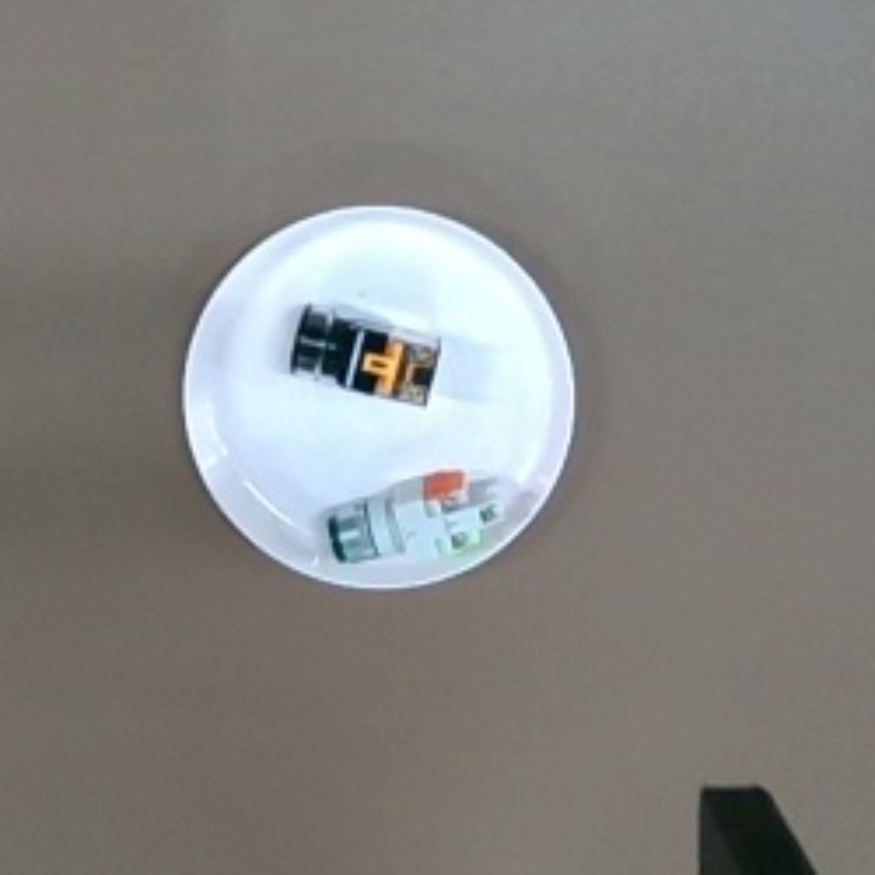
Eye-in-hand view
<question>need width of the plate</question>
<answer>My estimate is 7.3 in.</answer>
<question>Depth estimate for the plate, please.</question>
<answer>Estimated at 25.9 in.</answer>
